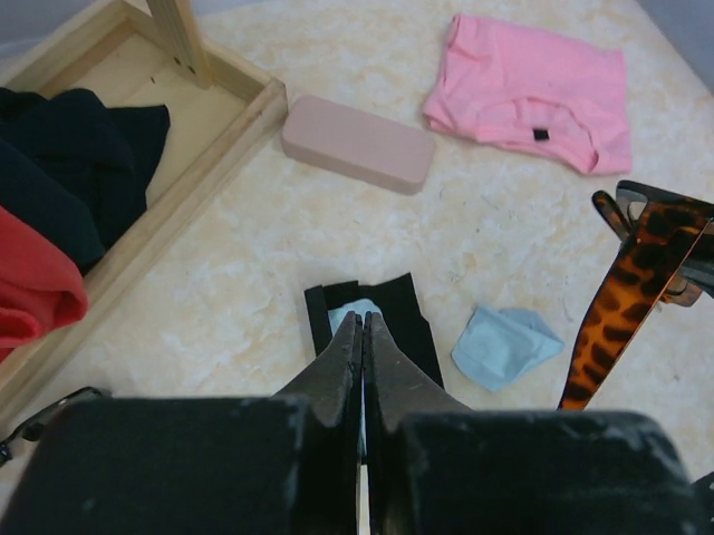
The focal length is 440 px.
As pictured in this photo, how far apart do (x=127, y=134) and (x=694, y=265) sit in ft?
1.611

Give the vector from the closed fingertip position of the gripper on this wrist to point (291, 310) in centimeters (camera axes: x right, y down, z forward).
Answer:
(-7.1, 2.2, 27.9)

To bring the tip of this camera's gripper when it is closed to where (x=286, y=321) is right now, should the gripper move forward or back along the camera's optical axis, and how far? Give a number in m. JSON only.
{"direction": "forward", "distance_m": 0.275}

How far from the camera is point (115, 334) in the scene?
406mm

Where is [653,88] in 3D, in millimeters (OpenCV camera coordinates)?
(386, -239, 572)

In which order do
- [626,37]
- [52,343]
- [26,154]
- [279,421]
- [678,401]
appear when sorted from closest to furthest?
1. [279,421]
2. [52,343]
3. [26,154]
4. [678,401]
5. [626,37]

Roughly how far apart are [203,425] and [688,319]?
0.562 metres

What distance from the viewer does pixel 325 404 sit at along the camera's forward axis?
0.076 metres

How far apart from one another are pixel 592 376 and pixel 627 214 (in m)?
0.063

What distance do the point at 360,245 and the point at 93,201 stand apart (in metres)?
0.255

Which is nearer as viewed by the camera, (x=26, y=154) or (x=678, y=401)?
(x=26, y=154)

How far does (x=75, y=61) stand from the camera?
0.476m

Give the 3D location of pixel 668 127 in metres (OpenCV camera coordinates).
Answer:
(0.391, -0.180, 0.550)

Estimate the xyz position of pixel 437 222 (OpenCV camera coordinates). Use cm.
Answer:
(8.2, -5.0, 47.6)

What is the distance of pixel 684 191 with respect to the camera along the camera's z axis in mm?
518

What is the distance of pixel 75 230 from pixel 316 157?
0.241m

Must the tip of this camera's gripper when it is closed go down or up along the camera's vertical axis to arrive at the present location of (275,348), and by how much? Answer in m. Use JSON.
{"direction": "down", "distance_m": 0.057}

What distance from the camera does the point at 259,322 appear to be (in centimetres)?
42.2

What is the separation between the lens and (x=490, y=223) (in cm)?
48.1

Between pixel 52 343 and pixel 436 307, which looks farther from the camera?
pixel 436 307

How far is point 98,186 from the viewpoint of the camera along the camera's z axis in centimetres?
40.0

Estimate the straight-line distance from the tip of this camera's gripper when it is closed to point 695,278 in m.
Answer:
0.159

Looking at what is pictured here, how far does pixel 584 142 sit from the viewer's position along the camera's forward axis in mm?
506

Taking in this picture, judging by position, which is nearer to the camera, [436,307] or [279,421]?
[279,421]

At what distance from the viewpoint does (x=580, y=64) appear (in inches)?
21.31

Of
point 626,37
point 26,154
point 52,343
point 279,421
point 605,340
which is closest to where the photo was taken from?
point 279,421

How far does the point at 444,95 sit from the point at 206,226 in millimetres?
306
